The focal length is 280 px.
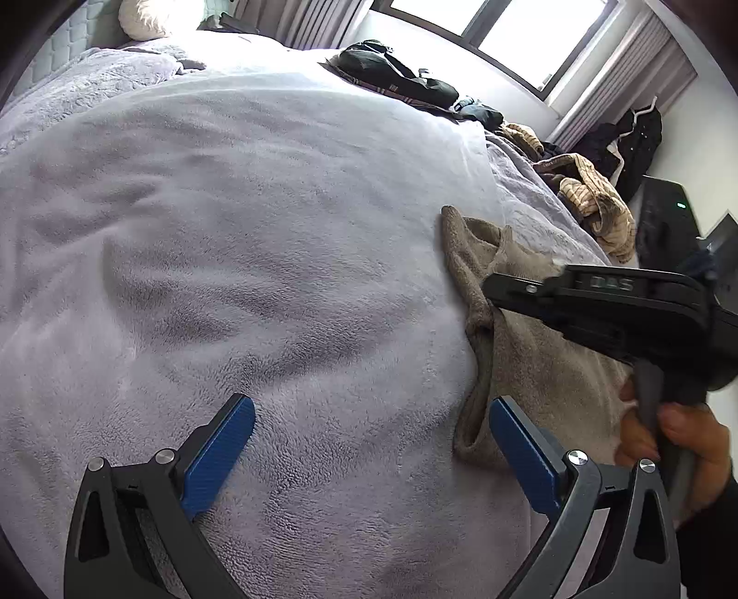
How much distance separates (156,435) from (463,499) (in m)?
0.15

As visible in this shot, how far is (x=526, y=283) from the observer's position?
0.524 ft

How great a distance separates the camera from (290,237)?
16.5 cm

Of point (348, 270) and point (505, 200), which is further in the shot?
point (505, 200)

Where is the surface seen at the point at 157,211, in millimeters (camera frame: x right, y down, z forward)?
(-133, -64, 132)

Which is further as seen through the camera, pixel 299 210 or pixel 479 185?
pixel 479 185

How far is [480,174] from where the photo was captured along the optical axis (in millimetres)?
429

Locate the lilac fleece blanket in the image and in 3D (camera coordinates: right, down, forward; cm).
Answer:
[240,257], at (-7.2, -3.1, 14.3)

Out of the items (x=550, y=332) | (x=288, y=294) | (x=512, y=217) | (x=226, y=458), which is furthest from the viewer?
(x=512, y=217)

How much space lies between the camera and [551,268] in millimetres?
314

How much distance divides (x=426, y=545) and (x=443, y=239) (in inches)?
9.41

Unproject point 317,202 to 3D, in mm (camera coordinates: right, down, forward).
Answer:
(-38, -80, 192)

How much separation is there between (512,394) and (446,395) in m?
0.06

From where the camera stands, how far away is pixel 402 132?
350mm

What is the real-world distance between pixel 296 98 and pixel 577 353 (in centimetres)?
43.6

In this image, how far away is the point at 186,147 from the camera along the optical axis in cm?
16.5

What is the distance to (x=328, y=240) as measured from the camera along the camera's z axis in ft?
0.58

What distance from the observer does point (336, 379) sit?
132 millimetres
